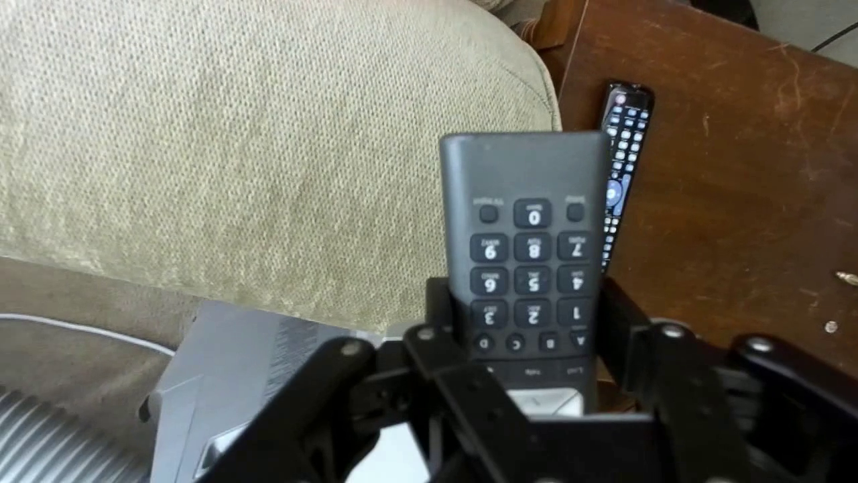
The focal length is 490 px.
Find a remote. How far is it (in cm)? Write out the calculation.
Pixel: (523, 180)
Endpoints: (448, 276), (600, 273)
Size in the image = sqrt((600 - 448)**2 + (276 - 273)**2) = 152 px
True size ~ 4.6 cm
Distance = focal length * true size / size in the image = 490 * 4.6 / 152 = 14.8 cm
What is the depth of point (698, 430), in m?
0.083
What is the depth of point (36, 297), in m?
0.985
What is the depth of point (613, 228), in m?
0.478
